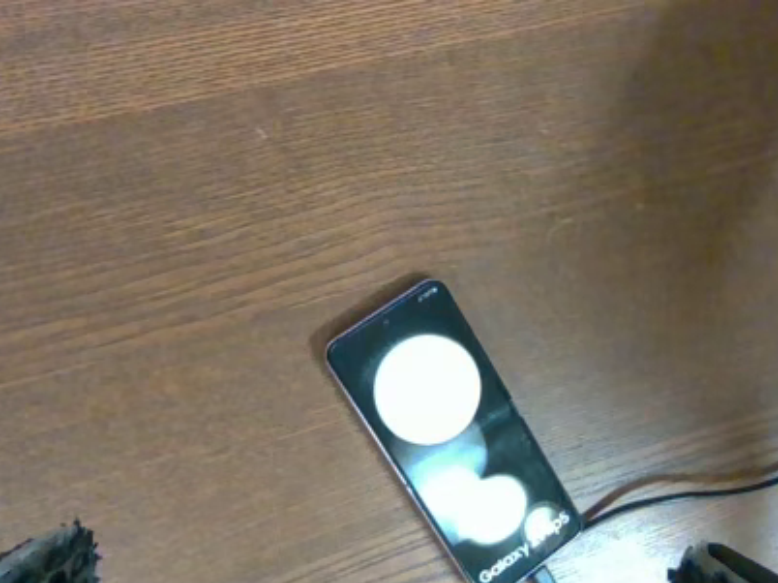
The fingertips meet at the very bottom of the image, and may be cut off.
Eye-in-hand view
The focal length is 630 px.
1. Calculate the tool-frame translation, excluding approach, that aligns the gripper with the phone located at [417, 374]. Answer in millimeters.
In the tool frame, pointing the fingers straight at the phone located at [417, 374] calls for a shift of 10 mm right and 78 mm down.
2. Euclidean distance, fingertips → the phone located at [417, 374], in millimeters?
The distance separating the phone located at [417, 374] from the fingertips is 223 mm.
